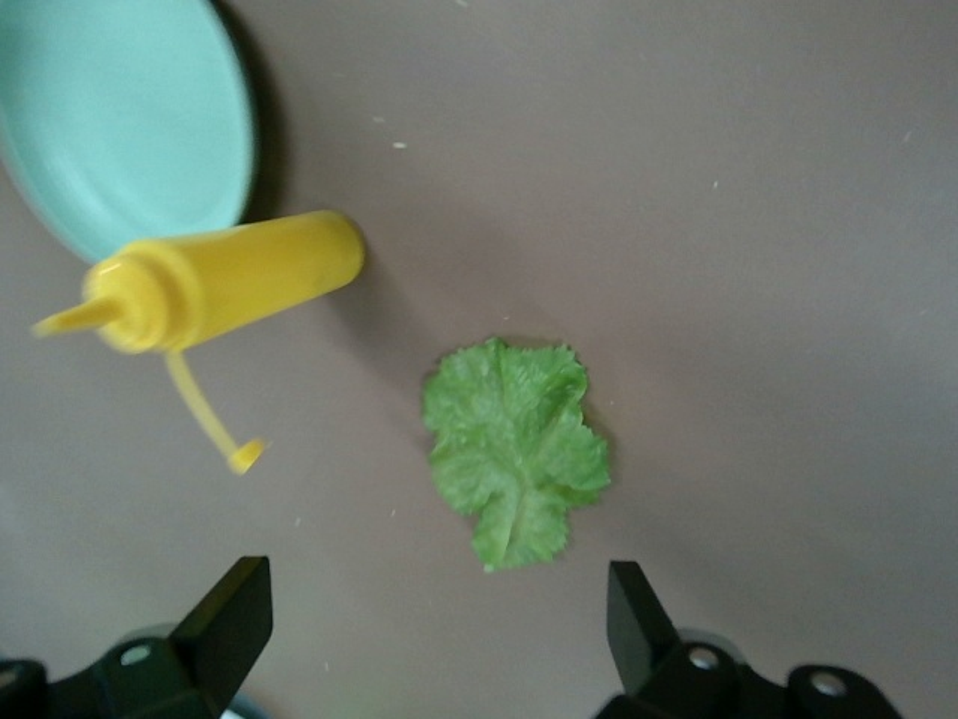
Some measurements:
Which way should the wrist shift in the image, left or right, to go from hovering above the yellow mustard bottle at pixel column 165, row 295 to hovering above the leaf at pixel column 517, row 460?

right

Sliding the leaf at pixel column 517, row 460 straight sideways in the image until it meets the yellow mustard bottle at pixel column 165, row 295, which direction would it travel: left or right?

left

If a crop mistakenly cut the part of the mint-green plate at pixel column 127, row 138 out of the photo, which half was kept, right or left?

right

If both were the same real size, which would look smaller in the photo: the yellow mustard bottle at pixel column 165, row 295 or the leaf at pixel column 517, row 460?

the leaf

